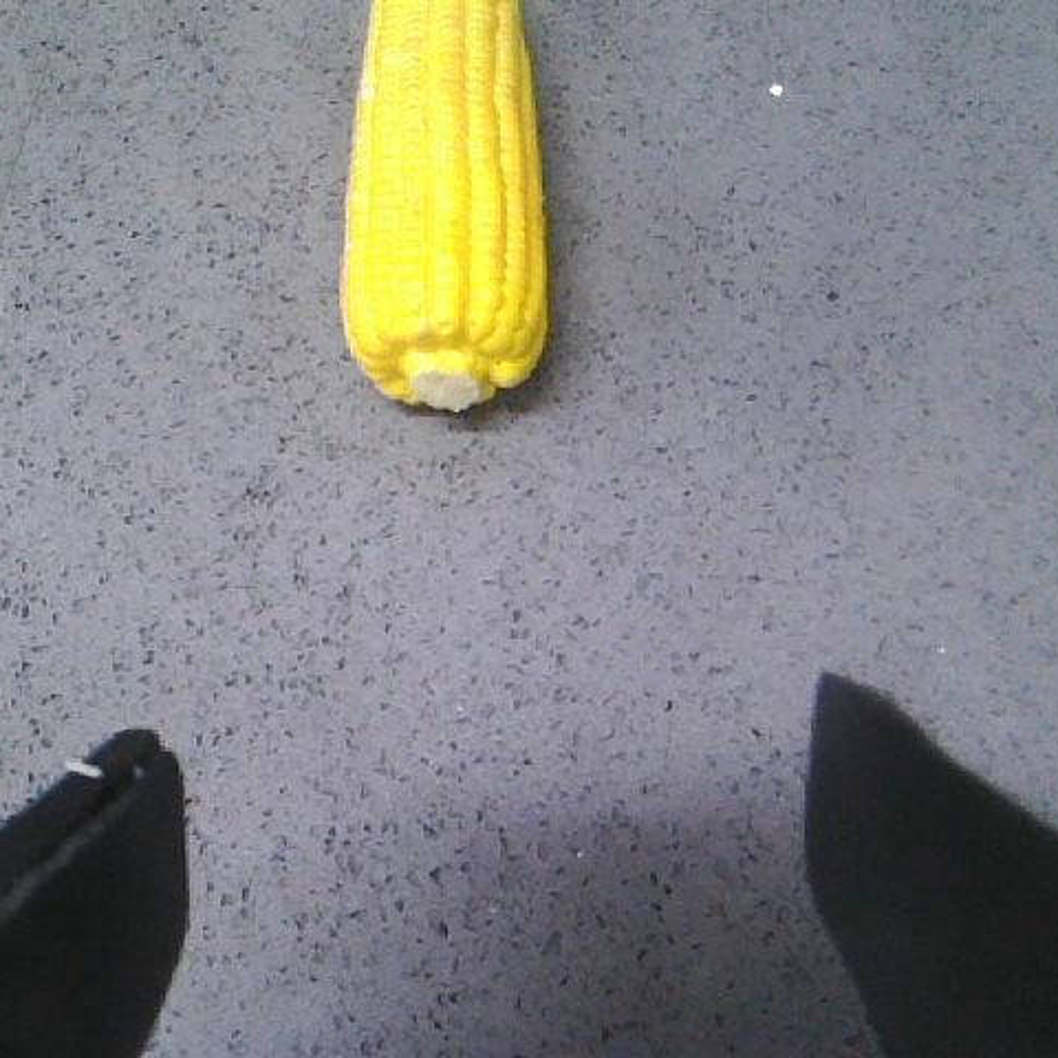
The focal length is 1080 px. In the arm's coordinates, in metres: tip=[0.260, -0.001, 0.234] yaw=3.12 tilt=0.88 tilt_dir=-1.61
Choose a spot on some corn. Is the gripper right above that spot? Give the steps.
Corn: at (448, 247)
Where the gripper would land: (497, 960)
Offset right in the picture ≈ -0.010 m
Offset up in the picture ≈ 0.149 m
Picture right, in the arm's axes = (cos(yaw), sin(yaw)) = (cos(3.12), sin(3.12)) = (-1.000, 0.022)
Picture up, in the arm's axes = (-sin(yaw), cos(yaw)) = (-0.022, -1.000)
Move = offset right * picture right + offset up * picture up = -0.010 * (-1.000, 0.022) + 0.149 * (-0.022, -1.000) = (0.007, -0.149) m
New position = tip + move = (0.260, -0.001) + (0.007, -0.149) = (0.267, -0.150) m
Length of the move = sqrt(0.007^2 + (-0.149)^2) = 0.149 m
Lined up (within 0.02 m)? 0.149 >= 0.02, so no
